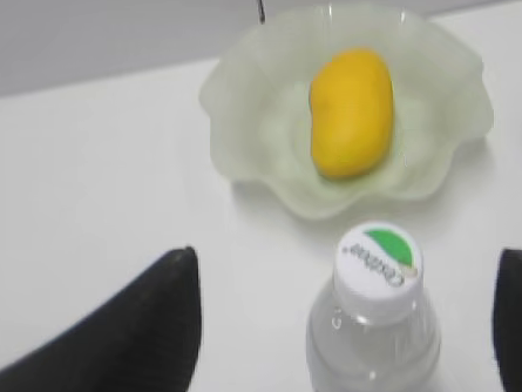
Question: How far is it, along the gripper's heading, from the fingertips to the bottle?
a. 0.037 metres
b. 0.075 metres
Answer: b. 0.075 metres

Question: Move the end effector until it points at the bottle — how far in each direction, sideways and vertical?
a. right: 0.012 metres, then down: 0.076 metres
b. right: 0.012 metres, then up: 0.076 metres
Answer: a. right: 0.012 metres, then down: 0.076 metres

